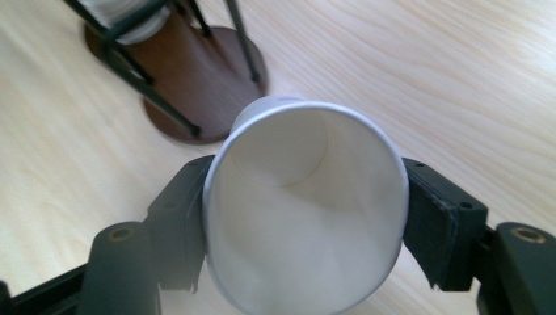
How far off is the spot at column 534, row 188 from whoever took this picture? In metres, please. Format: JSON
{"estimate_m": 0.193}
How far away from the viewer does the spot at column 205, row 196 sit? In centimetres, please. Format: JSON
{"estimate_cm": 7.4}
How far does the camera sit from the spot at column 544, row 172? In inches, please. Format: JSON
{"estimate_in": 7.7}
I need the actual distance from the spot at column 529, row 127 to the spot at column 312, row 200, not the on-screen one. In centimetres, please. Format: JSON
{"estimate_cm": 18.2}
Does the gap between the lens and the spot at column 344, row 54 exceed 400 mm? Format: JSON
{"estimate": false}
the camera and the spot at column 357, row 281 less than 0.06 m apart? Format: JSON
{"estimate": false}
